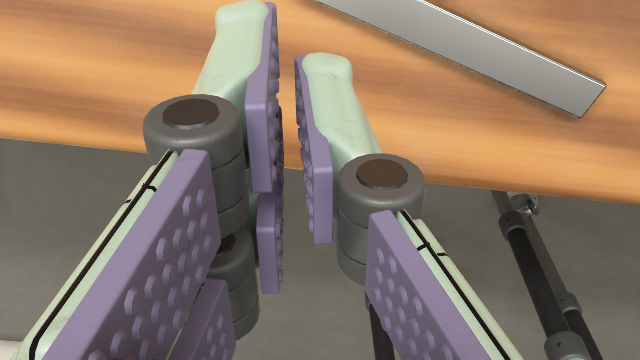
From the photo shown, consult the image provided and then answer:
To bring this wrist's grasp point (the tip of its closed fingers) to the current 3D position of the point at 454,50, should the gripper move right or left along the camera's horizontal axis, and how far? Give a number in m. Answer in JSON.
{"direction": "right", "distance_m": 0.077}

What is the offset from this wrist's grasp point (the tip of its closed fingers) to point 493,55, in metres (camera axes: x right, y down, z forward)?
(0.098, -0.052, 0.177)

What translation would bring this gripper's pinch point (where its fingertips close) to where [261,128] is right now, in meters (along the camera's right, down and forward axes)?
(-0.003, 0.005, -0.036)

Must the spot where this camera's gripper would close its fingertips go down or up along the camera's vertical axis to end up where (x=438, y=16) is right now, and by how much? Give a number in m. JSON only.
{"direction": "up", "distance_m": 0.070}

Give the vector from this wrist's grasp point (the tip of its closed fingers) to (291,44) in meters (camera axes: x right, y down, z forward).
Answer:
(-0.008, -0.059, 0.181)

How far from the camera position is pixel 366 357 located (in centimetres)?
177.1

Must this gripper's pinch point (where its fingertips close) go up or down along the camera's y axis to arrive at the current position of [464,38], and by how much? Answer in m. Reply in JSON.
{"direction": "up", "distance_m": 0.060}

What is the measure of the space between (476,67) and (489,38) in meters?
0.02

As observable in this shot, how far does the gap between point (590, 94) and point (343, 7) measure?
14.5cm

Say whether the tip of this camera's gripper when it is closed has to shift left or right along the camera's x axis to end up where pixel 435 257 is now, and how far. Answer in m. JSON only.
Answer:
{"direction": "right", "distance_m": 0.023}

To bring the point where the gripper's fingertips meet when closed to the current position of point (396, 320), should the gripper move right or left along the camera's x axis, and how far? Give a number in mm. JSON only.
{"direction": "right", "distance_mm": 18}

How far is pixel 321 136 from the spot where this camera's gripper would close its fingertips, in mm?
23

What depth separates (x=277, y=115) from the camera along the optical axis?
0.468 ft

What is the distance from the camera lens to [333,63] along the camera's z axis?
133 millimetres

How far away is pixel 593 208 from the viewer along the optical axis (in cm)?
145.4

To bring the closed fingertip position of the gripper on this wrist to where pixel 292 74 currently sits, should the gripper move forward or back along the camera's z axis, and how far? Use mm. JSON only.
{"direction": "forward", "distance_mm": 191}

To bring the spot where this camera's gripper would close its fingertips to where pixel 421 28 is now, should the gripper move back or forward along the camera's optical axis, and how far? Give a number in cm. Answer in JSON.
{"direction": "forward", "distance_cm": 16.8}

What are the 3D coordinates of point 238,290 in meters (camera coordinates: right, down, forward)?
(-0.014, 0.020, 0.104)

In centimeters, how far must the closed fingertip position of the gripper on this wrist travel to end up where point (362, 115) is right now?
2.0

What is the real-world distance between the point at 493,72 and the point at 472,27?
0.03 metres
